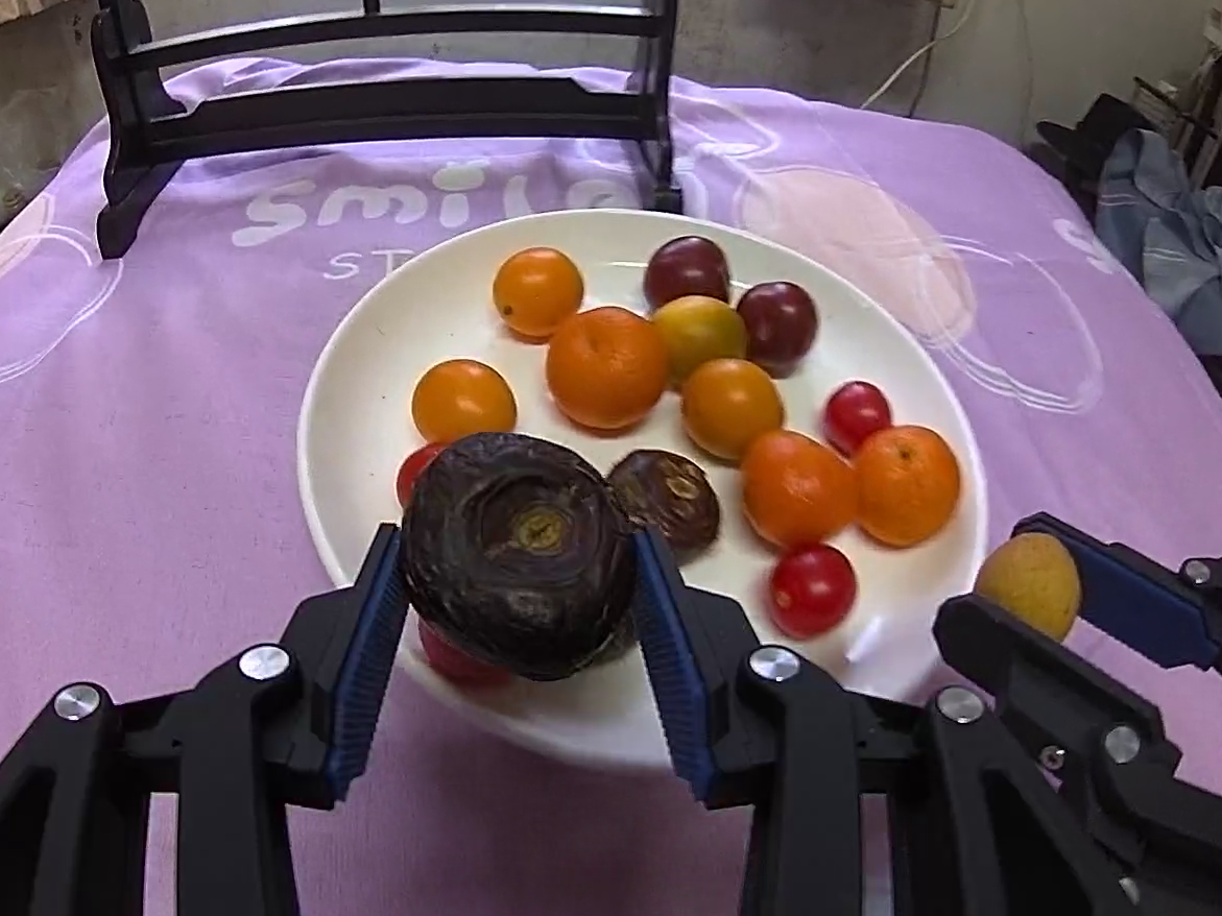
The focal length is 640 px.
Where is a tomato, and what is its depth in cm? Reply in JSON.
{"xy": [813, 584], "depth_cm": 17.1}
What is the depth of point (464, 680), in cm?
14.9
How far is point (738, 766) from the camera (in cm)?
6.3
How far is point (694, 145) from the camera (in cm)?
42.0
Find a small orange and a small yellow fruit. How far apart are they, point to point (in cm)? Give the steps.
Small orange: pixel (604, 368), depth: about 22.5 cm
Small yellow fruit: pixel (1027, 575), depth: about 8.9 cm
Difference across the image: about 7.8 cm
Depth difference = 22.5 - 8.9 = 13.6 cm
Straight-line distance = sqrt(difference across the image^2 + depth difference^2) = sqrt(7.8^2 + 13.6^2) = 15.7 cm
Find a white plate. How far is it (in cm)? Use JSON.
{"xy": [430, 312], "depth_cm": 27.4}
